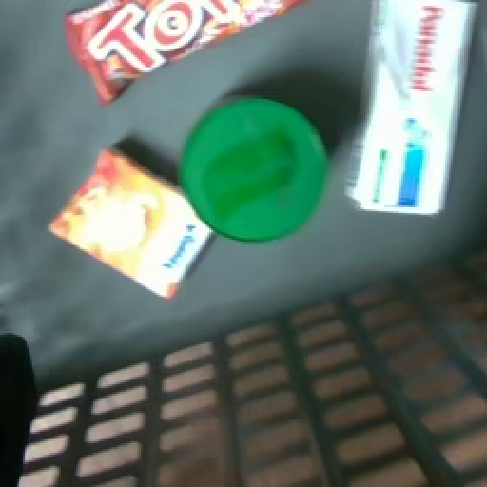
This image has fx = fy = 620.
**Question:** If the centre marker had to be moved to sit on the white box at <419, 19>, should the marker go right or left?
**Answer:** right

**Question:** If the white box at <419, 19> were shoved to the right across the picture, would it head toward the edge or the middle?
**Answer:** the edge

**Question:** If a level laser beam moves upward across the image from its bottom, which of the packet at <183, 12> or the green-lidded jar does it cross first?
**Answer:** the green-lidded jar

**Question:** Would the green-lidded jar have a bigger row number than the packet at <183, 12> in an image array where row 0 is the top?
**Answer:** yes

